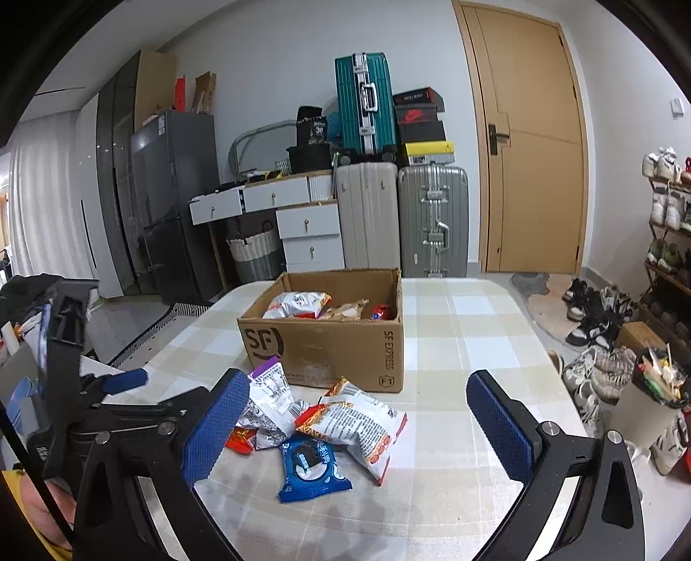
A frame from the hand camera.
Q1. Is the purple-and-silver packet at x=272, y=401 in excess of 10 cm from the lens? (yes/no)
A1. Yes.

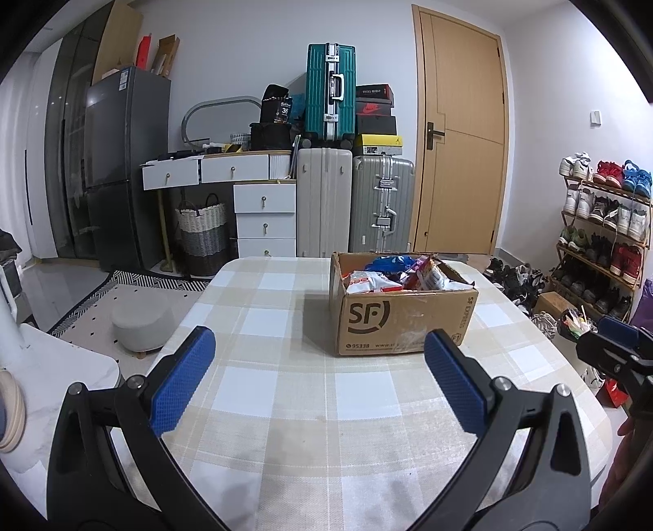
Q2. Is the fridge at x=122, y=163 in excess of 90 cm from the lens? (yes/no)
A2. Yes.

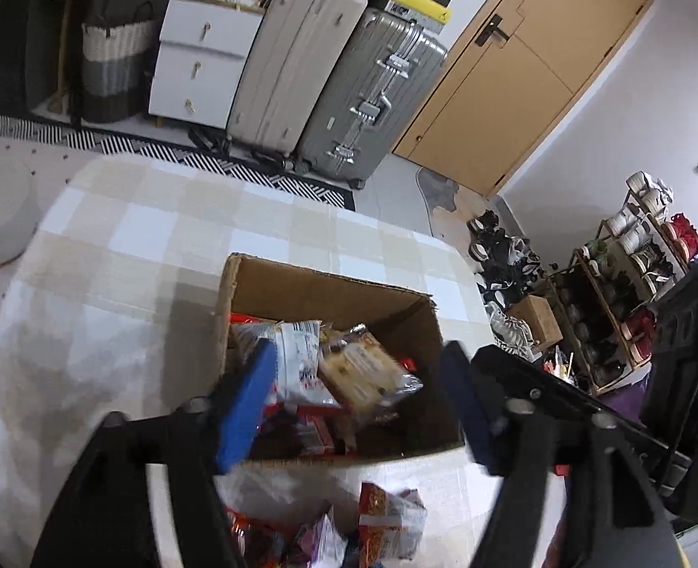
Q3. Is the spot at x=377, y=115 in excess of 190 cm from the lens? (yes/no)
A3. No.

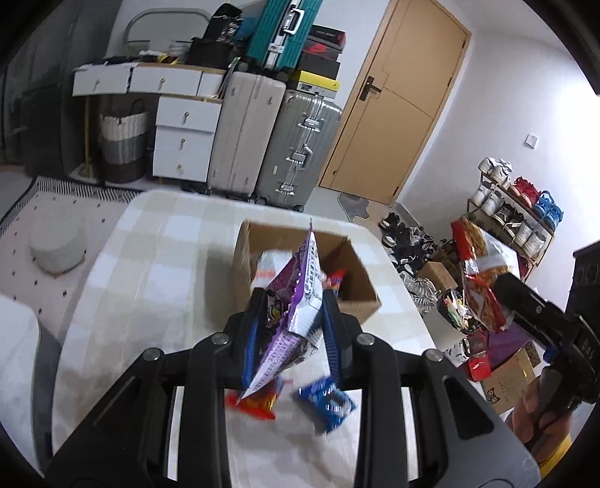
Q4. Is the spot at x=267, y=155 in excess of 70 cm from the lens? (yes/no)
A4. Yes.

